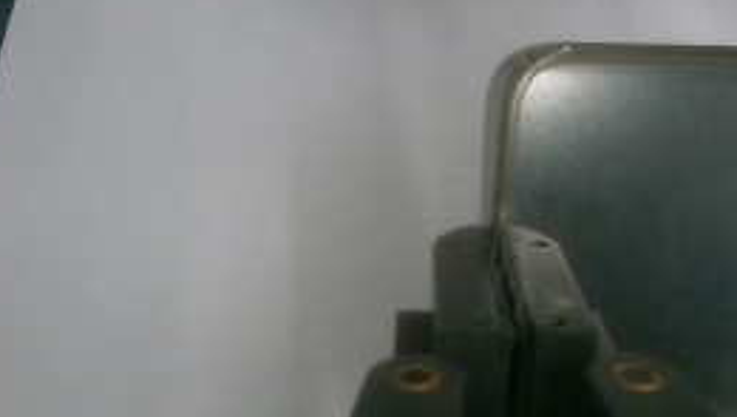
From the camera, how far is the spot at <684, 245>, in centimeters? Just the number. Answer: 10
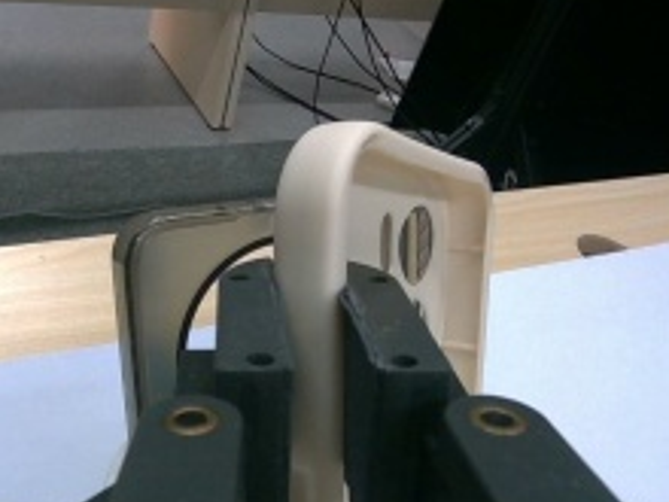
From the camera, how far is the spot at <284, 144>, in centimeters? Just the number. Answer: 182
